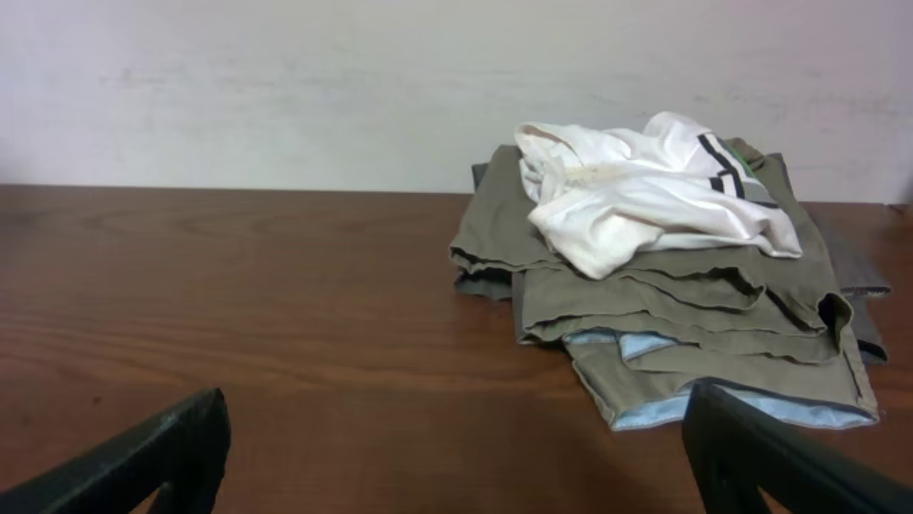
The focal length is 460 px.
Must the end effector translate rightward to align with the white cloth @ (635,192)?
yes

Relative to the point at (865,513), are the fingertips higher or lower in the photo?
higher

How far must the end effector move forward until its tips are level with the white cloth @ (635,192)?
27.5 cm

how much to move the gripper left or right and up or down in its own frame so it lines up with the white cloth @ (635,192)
right by 14.0 cm, then down by 3.3 cm

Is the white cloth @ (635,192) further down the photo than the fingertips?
no

